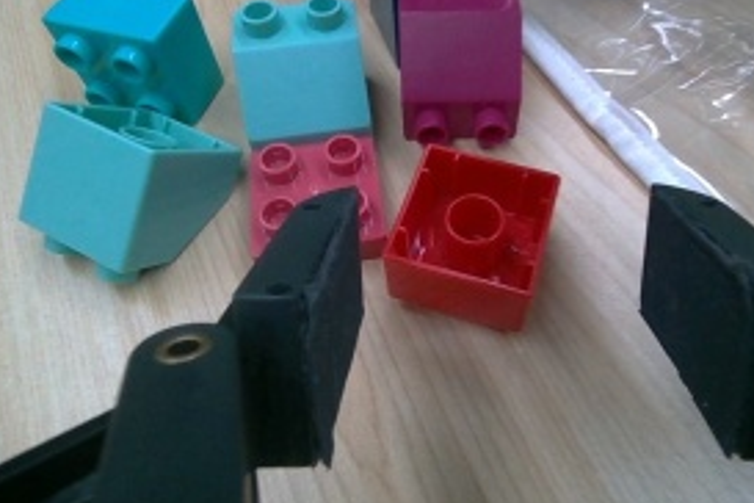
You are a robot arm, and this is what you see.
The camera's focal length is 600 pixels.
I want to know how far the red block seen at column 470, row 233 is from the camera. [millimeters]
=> 141 mm
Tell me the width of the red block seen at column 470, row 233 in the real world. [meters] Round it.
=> 0.03 m
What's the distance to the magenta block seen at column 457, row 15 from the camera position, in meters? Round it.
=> 0.15 m
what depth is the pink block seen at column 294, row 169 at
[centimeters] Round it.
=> 15 cm
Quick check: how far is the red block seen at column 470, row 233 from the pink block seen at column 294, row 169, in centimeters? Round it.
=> 5 cm
